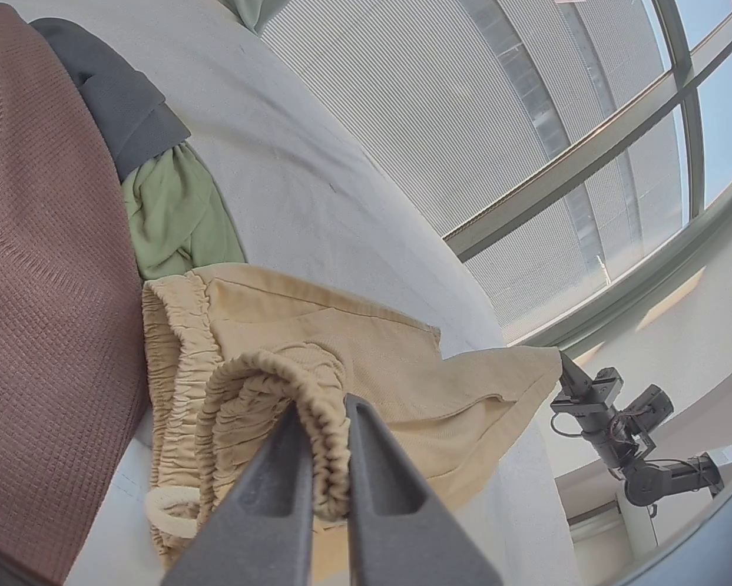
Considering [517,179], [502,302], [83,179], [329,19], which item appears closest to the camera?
[83,179]

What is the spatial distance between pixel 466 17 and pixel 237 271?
49.00 inches

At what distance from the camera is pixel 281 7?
67.7cm

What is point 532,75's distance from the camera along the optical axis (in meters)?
0.992

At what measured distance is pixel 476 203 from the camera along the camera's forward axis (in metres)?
1.412

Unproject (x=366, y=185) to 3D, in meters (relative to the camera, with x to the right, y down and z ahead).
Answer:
(0.005, -0.259, 0.713)

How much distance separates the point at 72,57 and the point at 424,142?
1.232m

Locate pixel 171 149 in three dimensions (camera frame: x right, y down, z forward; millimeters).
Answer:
(-137, -98, 171)

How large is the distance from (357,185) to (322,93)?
0.579 metres

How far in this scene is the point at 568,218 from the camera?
1406mm

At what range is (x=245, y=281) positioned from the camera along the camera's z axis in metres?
0.182

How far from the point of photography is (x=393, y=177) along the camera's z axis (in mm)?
1249

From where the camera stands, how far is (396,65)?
0.916m

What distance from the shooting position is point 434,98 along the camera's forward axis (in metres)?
1.024

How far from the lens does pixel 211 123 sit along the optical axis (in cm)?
27.9

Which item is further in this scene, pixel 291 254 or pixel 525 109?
pixel 525 109

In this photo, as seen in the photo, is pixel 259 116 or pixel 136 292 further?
pixel 259 116

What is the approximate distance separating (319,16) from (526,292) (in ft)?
5.759

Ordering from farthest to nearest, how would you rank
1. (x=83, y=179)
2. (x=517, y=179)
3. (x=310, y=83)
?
1. (x=517, y=179)
2. (x=310, y=83)
3. (x=83, y=179)

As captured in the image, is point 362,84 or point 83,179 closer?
point 83,179

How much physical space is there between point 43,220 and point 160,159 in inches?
3.71

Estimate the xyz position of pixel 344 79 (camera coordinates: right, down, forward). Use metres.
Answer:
(-0.059, -0.765, 0.929)
